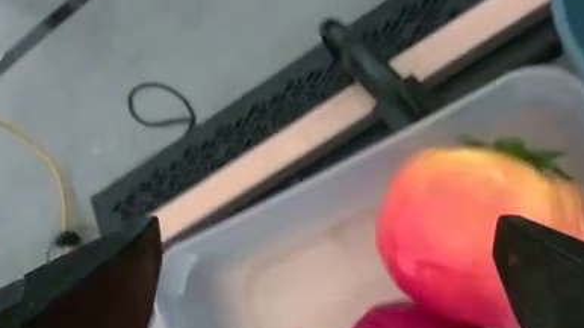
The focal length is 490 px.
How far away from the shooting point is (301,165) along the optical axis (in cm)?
25.1

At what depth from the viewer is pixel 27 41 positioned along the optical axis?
62.31 inches

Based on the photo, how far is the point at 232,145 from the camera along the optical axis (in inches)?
23.51

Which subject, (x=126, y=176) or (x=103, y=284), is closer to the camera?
(x=103, y=284)

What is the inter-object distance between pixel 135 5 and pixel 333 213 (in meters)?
1.413

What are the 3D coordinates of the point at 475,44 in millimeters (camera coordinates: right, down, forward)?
(86, -56, 230)

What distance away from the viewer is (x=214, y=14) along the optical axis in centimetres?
133.4

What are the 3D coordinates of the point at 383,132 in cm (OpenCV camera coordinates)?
(4.4, -1.5, 23.6)

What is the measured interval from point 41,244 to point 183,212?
1283mm

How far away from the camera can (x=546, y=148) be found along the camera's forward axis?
18.2cm

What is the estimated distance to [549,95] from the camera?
0.569ft

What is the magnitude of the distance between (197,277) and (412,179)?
0.371 feet

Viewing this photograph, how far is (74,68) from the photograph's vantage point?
148.0cm

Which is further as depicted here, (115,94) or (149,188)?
(115,94)

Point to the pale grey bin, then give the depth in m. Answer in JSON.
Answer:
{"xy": [286, 272], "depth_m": 0.240}

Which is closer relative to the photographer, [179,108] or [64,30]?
[179,108]

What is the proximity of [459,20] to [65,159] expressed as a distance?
1.380 m

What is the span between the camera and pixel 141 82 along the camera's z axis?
1.371 m
